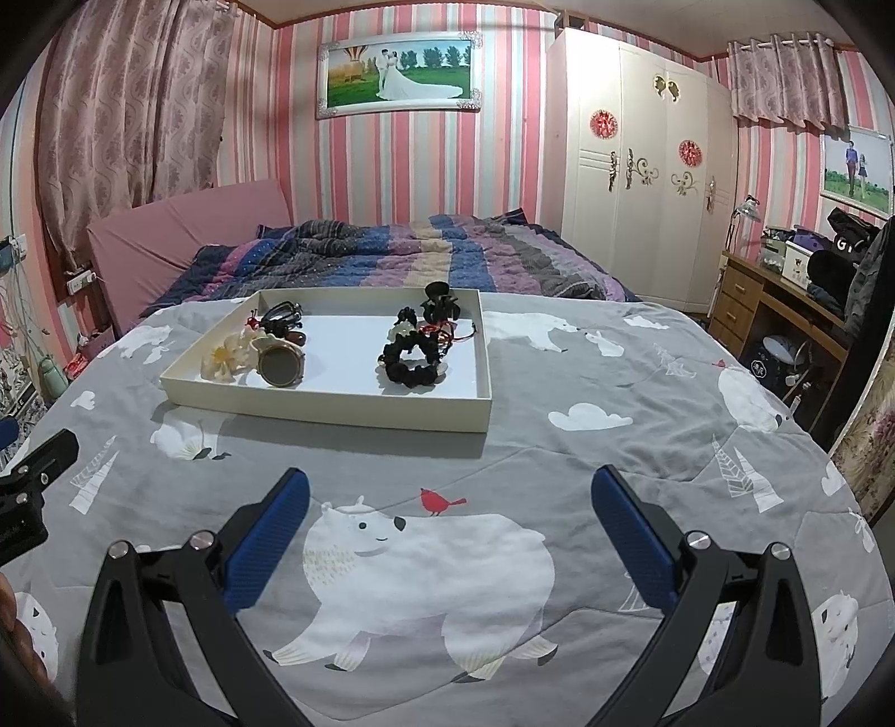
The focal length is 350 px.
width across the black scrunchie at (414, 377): 5.7 cm
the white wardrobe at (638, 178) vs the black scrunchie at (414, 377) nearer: the black scrunchie
